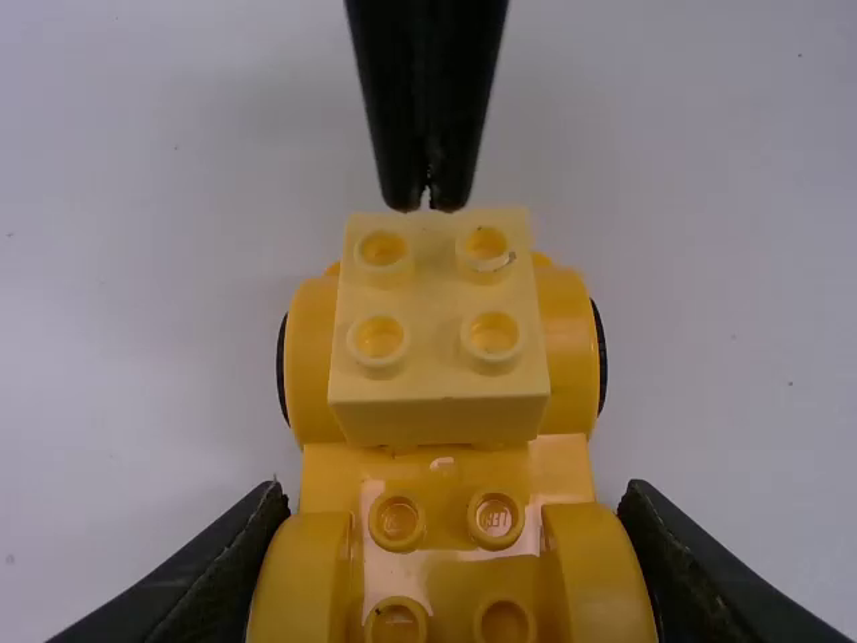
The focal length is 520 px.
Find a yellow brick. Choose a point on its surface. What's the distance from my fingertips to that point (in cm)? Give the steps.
Where the fingertips would meet: pixel (442, 516), depth ≈ 9.5 cm
Yellow brick: pixel (438, 362), depth ≈ 7.4 cm
Ahead = object depth - fingertip depth = 7.4 - 9.5 = -2.1 cm
Right of the fingertips ≈ -0.1 cm
Down from the fingertips ≈ -2.9 cm
Total distance = √(ahead² + right² + down²) = √((-2.1)² + (-0.1)² + (-2.9)²) = 3.6 cm
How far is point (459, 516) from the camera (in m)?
0.085
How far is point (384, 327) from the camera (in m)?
0.075
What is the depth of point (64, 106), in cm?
16.5
